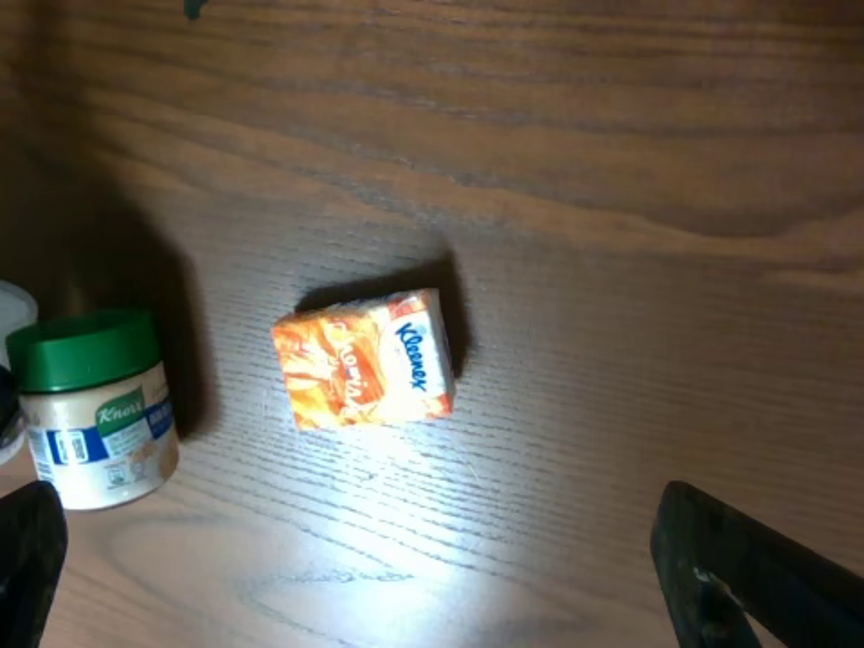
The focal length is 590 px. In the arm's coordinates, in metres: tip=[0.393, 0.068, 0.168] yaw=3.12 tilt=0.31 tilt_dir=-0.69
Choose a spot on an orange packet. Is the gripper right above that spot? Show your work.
Orange packet: pixel (362, 351)
Spot straight below the gripper: (448, 316)
Offset right in the picture ≈ -0.034 m
Offset up in the picture ≈ -0.015 m
Picture right, in the arm's axes = (cos(yaw), sin(yaw)) = (cos(3.12), sin(3.12)) = (-1.000, 0.022)
Picture up, in the arm's axes = (-sin(yaw), cos(yaw)) = (-0.022, -1.000)
Move = offset right × picture right + offset up × picture up = -0.034 × (-1.000, 0.022) + (-0.015) × (-0.022, -1.000) = (0.034, 0.014) m
Target = tip + move = (0.393, 0.068) + (0.034, 0.014) = (0.427, 0.082) m
Distance to move = √(0.034² + 0.014²) = 0.037 m
Lined up (within 0.02 m)? 0.037 ≥ 0.02, so no
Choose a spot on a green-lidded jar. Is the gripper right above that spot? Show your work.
Green-lidded jar: pixel (81, 359)
Spot straight below the gripper: (448, 316)
Offset right in the picture ≈ -0.152 m
Offset up in the picture ≈ -0.019 m
Picture right, in the arm's axes = (cos(yaw), sin(yaw)) = (cos(3.12), sin(3.12)) = (-1.000, 0.022)
Picture up, in the arm's axes = (-sin(yaw), cos(yaw)) = (-0.022, -1.000)
Move = offset right × picture right + offset up × picture up = -0.152 × (-1.000, 0.022) + (-0.019) × (-0.022, -1.000) = (0.152, 0.016) m
Target = tip + move = (0.393, 0.068) + (0.152, 0.016) = (0.545, 0.084) m
Distance to move = √(0.152² + 0.016²) = 0.153 m
Lined up (within 0.02 m)? 0.153 ≥ 0.02, so no
